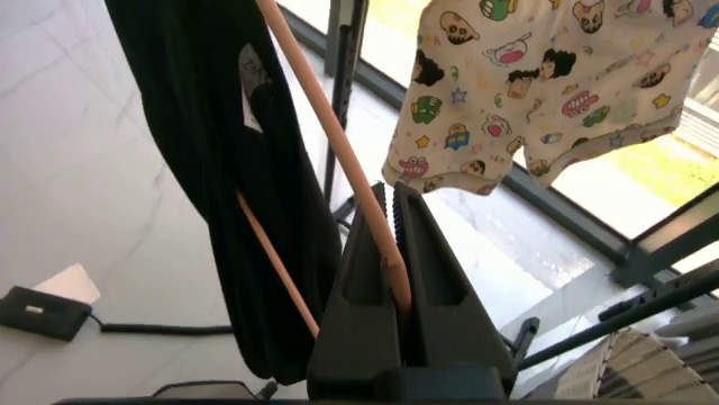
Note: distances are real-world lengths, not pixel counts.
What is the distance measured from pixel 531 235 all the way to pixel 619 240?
0.941 ft

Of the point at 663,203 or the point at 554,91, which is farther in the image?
the point at 663,203

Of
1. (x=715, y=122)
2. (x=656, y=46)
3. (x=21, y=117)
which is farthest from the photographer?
(x=21, y=117)

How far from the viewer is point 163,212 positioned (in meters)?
1.111

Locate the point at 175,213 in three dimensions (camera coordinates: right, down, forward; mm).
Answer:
(-563, 32, 1114)

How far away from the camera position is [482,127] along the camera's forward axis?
604 mm

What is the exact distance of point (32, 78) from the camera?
4.283 ft

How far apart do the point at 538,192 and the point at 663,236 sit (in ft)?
1.218

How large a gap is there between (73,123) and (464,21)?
1355 millimetres

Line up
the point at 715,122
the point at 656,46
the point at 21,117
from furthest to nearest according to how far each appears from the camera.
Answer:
1. the point at 21,117
2. the point at 715,122
3. the point at 656,46

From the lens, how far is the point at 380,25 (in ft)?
4.511

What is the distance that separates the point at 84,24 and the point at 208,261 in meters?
1.211

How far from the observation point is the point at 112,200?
1109 millimetres

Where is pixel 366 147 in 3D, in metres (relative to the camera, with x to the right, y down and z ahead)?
(0.032, -0.200, 1.328)

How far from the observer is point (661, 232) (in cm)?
109.8

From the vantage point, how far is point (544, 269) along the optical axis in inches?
45.80

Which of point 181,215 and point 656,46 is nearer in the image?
point 656,46

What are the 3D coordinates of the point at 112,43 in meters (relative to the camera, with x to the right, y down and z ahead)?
(-0.987, -0.641, 1.439)

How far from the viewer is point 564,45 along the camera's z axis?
0.487 meters

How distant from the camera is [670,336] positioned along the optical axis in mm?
1090

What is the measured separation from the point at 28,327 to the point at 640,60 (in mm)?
1426

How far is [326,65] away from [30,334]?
50.70 inches

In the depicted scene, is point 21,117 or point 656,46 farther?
point 21,117
